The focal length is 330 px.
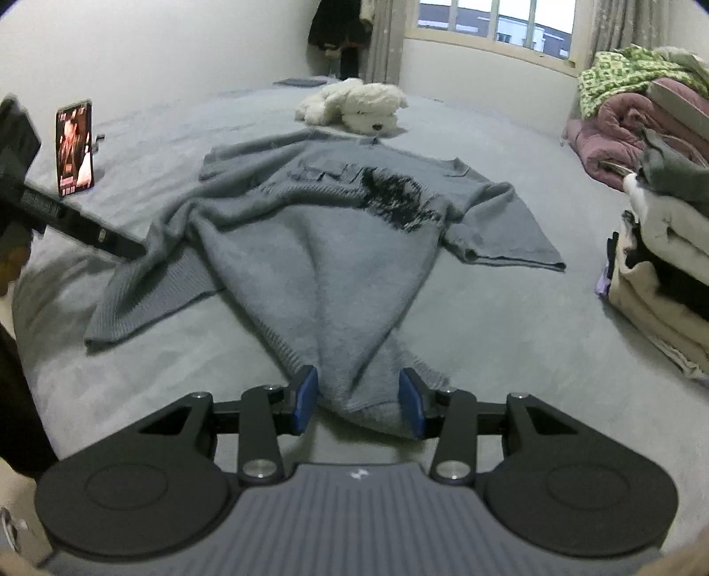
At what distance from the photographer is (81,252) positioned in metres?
0.249

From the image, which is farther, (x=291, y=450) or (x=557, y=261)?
(x=557, y=261)

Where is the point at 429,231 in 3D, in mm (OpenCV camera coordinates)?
(61, -54, 273)

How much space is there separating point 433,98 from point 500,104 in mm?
549

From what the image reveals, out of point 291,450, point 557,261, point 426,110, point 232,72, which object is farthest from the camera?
point 232,72

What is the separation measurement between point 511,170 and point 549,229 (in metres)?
0.241

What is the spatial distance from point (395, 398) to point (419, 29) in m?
2.840

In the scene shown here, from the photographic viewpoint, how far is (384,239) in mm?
276

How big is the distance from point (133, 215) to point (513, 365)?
0.408 m

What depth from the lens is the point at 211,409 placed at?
8.1 centimetres

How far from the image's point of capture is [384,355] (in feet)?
0.629

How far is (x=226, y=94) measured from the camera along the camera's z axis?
112.7cm

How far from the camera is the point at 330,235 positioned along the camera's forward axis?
0.268 meters

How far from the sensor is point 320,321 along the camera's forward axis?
0.203m

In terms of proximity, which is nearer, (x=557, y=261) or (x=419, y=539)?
(x=419, y=539)

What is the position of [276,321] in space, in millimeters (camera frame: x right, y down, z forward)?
(-51, 17, 201)

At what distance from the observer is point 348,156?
1.573 feet

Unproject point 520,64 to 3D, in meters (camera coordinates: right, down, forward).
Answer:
(1.171, -1.662, 1.727)

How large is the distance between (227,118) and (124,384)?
2.479 ft

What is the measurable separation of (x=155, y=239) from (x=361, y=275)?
17.1 cm

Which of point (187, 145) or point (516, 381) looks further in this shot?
point (187, 145)

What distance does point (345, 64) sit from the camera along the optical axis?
2.208 metres

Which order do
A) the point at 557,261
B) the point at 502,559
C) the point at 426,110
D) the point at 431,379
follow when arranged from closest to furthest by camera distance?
the point at 502,559 → the point at 431,379 → the point at 557,261 → the point at 426,110
